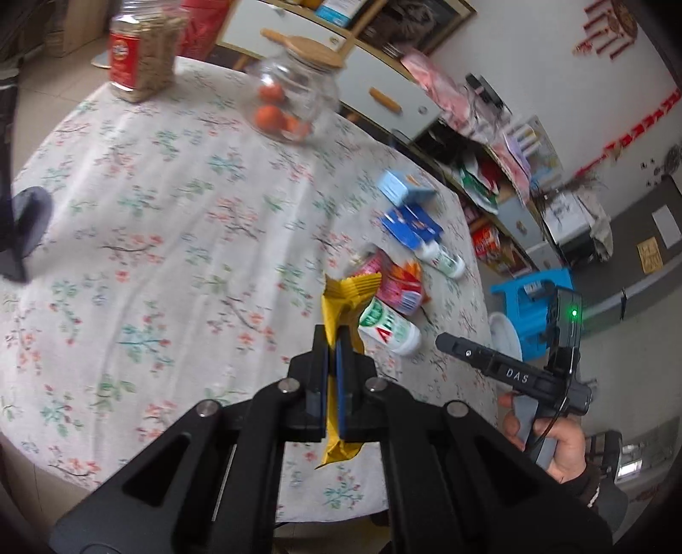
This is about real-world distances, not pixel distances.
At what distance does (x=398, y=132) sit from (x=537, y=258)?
4.057ft

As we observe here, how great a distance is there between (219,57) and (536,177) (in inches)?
65.03

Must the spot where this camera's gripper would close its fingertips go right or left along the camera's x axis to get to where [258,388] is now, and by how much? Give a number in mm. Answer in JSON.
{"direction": "left", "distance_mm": 58}

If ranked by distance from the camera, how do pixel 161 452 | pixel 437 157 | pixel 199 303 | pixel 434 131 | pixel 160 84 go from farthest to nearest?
pixel 437 157
pixel 434 131
pixel 160 84
pixel 199 303
pixel 161 452

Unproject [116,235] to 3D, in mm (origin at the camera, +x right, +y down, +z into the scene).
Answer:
(-186, -28, 169)

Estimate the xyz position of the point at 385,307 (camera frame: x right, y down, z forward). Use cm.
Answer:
(5.5, 4.0, 26.0)

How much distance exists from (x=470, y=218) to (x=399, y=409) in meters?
1.401

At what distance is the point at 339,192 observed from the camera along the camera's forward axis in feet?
1.118

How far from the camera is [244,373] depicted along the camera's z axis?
0.189 metres

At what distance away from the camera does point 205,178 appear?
239 millimetres

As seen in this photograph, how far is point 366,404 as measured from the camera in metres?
0.071

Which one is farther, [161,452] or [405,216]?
[405,216]

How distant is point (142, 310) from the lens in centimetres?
16.3

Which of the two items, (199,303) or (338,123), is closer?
(199,303)

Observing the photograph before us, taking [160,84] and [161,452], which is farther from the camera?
[160,84]

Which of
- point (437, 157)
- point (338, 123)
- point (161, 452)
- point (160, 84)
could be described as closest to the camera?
point (161, 452)

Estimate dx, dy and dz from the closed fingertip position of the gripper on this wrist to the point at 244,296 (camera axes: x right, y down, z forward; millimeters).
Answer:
(-74, -10, 86)

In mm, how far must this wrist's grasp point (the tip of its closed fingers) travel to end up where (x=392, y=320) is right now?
140

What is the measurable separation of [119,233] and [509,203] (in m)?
1.342

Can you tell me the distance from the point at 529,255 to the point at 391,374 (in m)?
1.537

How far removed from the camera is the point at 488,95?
0.758 meters

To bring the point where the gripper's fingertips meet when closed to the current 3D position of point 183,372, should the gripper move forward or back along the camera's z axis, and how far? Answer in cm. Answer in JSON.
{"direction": "forward", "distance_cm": 3.3}

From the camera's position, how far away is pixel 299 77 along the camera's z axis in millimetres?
245

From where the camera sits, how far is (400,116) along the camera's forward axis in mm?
755

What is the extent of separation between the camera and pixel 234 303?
0.687ft

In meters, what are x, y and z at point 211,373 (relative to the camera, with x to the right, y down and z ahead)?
(-0.092, 0.082, 0.175)

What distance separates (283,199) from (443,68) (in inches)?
40.98
